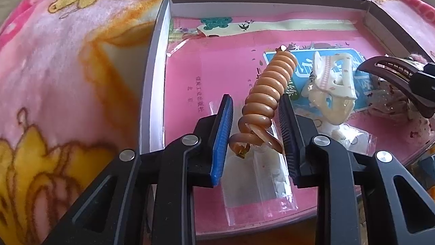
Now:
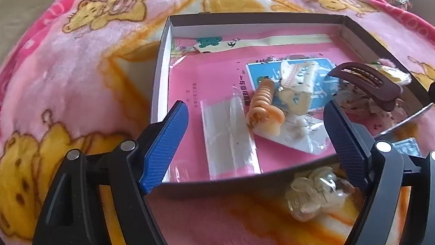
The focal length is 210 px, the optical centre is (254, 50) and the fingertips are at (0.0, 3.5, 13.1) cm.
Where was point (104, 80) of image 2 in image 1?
[85, 71]
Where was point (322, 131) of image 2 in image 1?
[361, 144]
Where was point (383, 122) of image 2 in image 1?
[420, 129]
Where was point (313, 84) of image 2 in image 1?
[353, 84]
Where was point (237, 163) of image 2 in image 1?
[264, 196]
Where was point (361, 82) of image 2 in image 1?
[402, 82]
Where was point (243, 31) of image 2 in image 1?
[257, 12]
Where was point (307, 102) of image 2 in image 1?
[345, 107]
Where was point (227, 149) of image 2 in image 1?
[249, 175]
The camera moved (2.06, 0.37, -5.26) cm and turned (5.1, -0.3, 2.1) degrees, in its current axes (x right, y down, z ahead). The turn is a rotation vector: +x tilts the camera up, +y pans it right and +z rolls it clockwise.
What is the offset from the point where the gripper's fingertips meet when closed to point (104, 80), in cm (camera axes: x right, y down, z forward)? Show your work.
Same point in image 1: (85, 71)
Lens distortion: too large to triangulate
Estimated depth ~ 20.3 cm
Right of the camera ~ -18.0 cm
Down from the camera ~ 3.5 cm
Offset = (right, down, depth) - fingertips = (-18.0, 3.5, 20.3) - (0.0, 3.5, 13.1) = (-18.0, 0.0, 7.2) cm
Between the fingers? no
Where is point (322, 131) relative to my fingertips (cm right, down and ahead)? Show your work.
Same point in image 1: (361, 144)
Lens distortion: too large to triangulate
Estimated depth ~ 17.3 cm
Right of the camera ~ 6.1 cm
Down from the camera ~ 7.3 cm
Offset = (right, down, depth) - fingertips = (6.1, 7.3, 17.3) - (0.0, 3.5, 13.1) = (6.1, 3.8, 4.2) cm
Between the fingers? no
